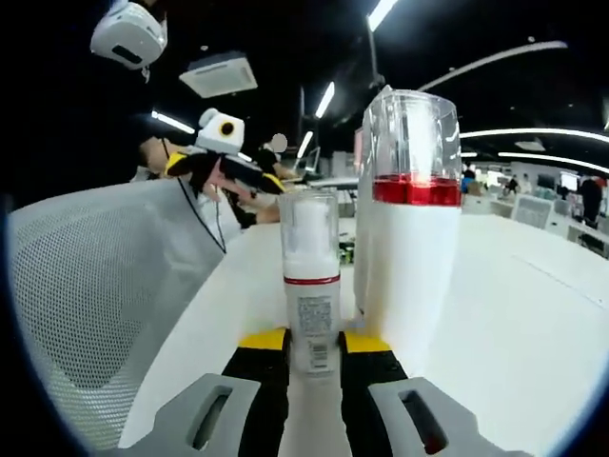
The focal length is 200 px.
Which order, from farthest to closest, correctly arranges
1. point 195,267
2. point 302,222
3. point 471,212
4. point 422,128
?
1. point 471,212
2. point 195,267
3. point 302,222
4. point 422,128

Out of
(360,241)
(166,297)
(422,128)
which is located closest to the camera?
(422,128)

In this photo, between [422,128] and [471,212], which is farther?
[471,212]

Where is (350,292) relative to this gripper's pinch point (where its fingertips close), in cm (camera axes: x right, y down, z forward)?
(2.8, 1.0, 10.0)

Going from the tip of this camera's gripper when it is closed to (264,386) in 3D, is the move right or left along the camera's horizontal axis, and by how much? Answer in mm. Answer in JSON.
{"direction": "left", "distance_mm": 30}

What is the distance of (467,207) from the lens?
2.162 metres

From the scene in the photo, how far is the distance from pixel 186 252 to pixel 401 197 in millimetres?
321

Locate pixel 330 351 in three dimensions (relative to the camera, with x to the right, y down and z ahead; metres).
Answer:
(0.008, 0.063, 0.097)

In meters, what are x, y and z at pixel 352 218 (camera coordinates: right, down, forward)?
(0.117, -0.060, 0.650)

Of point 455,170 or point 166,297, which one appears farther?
point 166,297

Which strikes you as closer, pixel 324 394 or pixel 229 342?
pixel 324 394

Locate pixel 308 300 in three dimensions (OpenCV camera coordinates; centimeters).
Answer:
(-0.4, 3.0, 9.3)

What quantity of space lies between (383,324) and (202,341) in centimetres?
15.6

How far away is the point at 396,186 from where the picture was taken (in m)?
0.073

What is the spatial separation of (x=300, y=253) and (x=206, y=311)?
167 millimetres

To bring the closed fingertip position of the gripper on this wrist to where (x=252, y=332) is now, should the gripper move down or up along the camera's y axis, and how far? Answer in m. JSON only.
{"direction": "down", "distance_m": 0.032}

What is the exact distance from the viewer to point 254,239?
1.505 ft

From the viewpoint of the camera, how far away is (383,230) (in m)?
0.078

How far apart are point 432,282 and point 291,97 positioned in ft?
14.717

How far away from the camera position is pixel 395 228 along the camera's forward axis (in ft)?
0.236

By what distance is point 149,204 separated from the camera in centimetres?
22.8

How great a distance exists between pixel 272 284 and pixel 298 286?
17.1 cm

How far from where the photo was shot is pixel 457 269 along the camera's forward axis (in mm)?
256

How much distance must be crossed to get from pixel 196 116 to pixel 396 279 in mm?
5354

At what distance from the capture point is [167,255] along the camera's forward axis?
0.777ft

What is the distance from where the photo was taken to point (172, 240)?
25.6 cm

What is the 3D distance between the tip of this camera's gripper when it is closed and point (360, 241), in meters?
0.057
